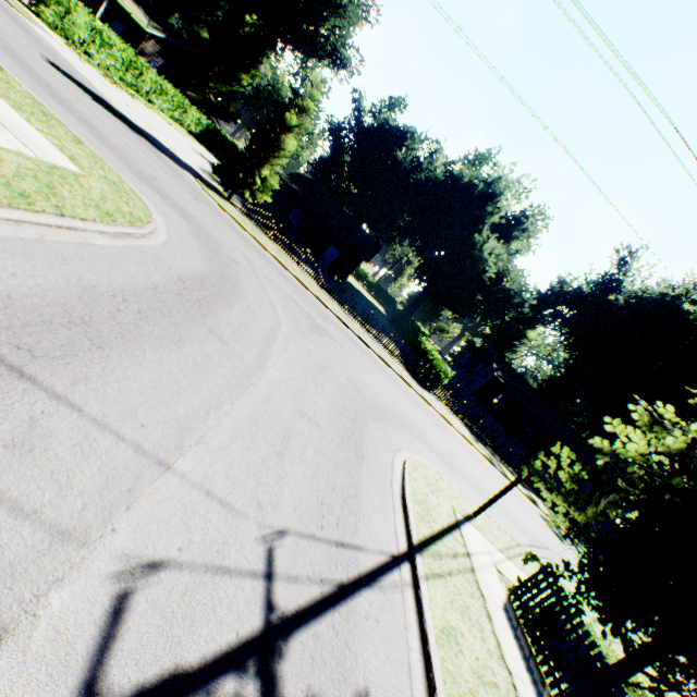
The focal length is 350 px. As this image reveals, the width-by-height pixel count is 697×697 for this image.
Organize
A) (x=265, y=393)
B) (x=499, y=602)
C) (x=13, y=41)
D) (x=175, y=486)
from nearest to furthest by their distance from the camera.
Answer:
1. (x=175, y=486)
2. (x=265, y=393)
3. (x=499, y=602)
4. (x=13, y=41)

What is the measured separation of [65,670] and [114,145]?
15591 millimetres

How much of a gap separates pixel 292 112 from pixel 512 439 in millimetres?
37554

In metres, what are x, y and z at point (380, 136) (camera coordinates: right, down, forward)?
(4.71, -31.04, 51.06)

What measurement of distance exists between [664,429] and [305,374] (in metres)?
7.34

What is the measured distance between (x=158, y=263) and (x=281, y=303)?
554cm

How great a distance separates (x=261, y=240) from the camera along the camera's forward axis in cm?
2011

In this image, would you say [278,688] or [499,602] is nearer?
[278,688]

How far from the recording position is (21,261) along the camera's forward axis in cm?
487

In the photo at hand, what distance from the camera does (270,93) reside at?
75188 millimetres

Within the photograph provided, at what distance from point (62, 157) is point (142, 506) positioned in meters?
9.05

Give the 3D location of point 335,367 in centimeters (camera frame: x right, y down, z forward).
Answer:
(-44, 67, 1220)

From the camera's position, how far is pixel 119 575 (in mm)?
2953

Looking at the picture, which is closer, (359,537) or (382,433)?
(359,537)

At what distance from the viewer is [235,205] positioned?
23.5 metres

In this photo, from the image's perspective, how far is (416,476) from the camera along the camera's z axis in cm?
974

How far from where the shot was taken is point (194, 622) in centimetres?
310

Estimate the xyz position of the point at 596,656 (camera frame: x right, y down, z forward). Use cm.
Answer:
(455, 565, 639)

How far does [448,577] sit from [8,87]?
15692mm

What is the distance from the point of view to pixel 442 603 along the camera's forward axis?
600 cm

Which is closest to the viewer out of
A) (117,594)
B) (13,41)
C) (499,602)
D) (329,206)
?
(117,594)

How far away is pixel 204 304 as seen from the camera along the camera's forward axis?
8.20 m

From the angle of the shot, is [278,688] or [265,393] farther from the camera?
[265,393]
